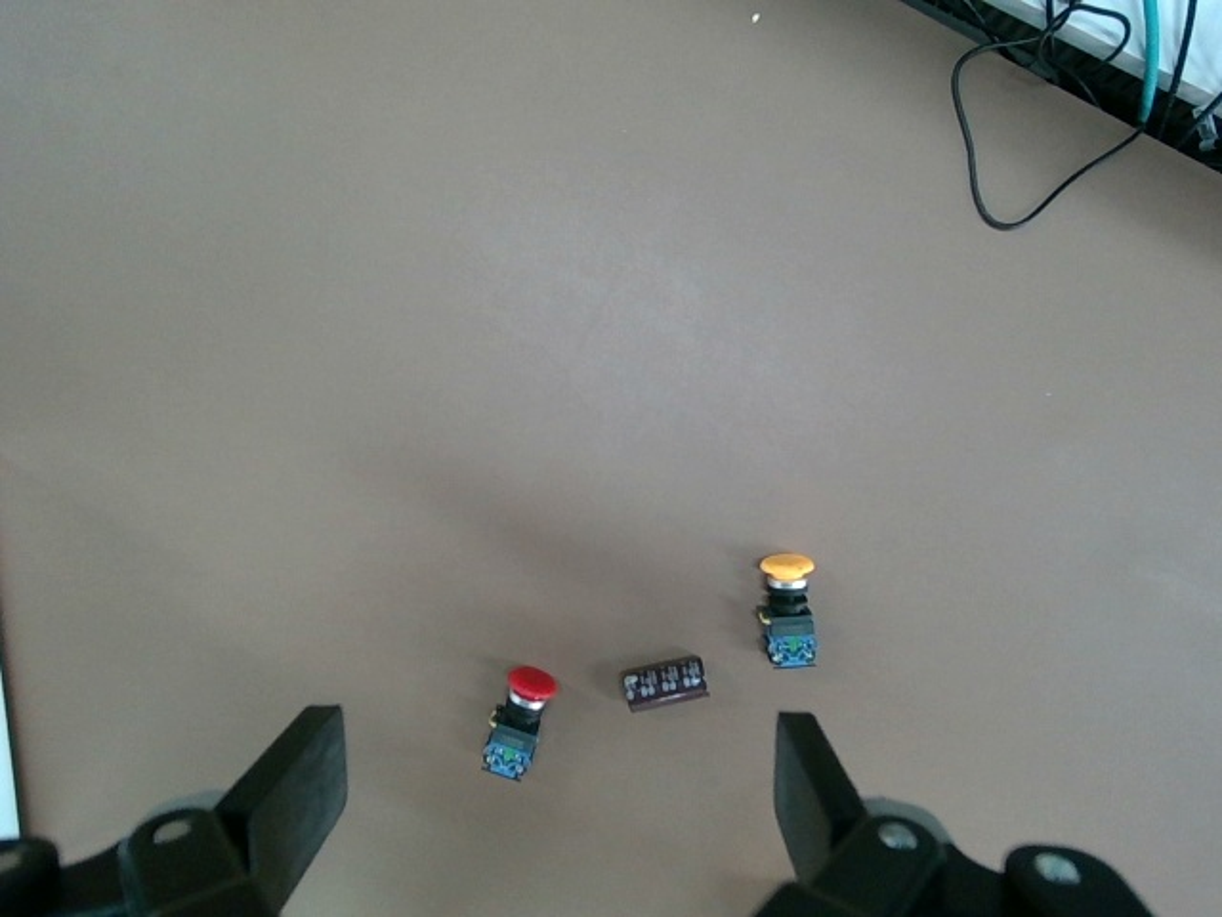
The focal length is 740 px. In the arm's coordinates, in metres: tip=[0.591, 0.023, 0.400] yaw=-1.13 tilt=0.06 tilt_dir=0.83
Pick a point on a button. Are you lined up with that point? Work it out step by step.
Button: pixel (520, 723)
Where the gripper would land: (608, 507)
Offset right in the image ≈ -0.068 m
Offset up in the image ≈ -0.159 m
Image right, in the arm's axes = (cos(yaw), sin(yaw)) = (cos(-1.13), sin(-1.13)) = (0.427, -0.904)
Image up, in the arm's axes = (-sin(yaw), cos(yaw)) = (0.904, 0.427)
Move = offset right × image right + offset up × image up = -0.068 × (0.427, -0.904) + (-0.159) × (0.904, 0.427) = (-0.173, -0.006) m
Goal = tip + move = (0.591, 0.023) + (-0.173, -0.006) = (0.418, 0.017) m
Length of the move = √((-0.173)² + (-0.006)²) = 0.173 m
Lined up (within 0.02 m)? 0.173 ≥ 0.02, so no
